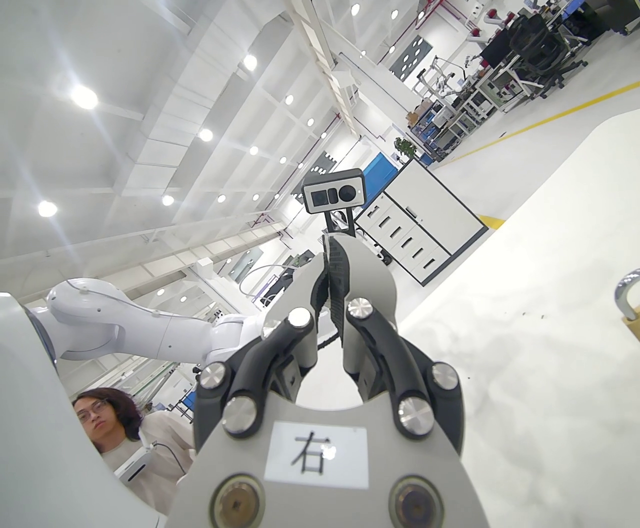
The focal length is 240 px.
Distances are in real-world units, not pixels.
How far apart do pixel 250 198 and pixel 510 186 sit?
18.951ft

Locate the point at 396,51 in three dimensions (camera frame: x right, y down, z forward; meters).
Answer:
(1.881, -5.356, 6.235)

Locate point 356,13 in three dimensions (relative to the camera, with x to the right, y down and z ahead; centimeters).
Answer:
(61.5, -493.1, 471.9)

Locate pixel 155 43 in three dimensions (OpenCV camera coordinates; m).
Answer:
(-1.976, -2.389, 2.502)

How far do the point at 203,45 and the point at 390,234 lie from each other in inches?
128.01

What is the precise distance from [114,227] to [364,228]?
411.7 centimetres

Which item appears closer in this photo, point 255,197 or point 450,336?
point 450,336

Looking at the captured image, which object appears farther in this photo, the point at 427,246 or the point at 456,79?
the point at 456,79

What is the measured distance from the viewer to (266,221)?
6980 mm

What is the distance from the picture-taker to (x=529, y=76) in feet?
11.922

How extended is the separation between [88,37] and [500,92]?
21.224 feet

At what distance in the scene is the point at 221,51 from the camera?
3.023 m

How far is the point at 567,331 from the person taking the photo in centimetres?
21.0

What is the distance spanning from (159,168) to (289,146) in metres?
3.650

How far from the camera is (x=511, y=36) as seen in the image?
352.9 cm

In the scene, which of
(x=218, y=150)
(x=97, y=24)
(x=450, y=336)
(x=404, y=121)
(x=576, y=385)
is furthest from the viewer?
(x=404, y=121)

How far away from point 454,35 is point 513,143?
15.622 ft

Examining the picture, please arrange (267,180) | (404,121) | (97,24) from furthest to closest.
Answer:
(267,180), (404,121), (97,24)

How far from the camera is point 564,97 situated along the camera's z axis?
2690 millimetres

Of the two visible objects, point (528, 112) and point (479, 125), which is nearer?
point (528, 112)

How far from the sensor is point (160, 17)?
7.670ft

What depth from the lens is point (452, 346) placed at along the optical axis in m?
0.332

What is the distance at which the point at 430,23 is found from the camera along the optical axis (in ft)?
18.982
